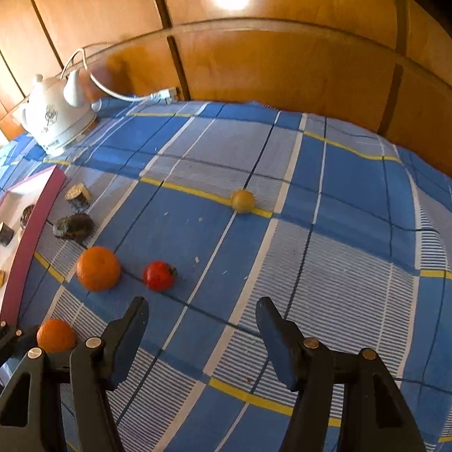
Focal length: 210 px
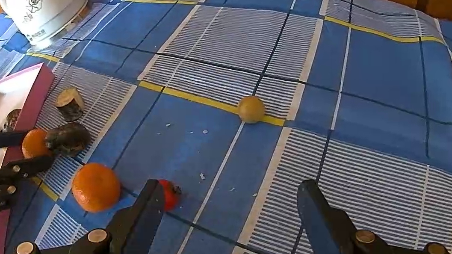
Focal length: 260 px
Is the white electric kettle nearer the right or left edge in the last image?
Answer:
Left.
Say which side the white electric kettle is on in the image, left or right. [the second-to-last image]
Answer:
Left.
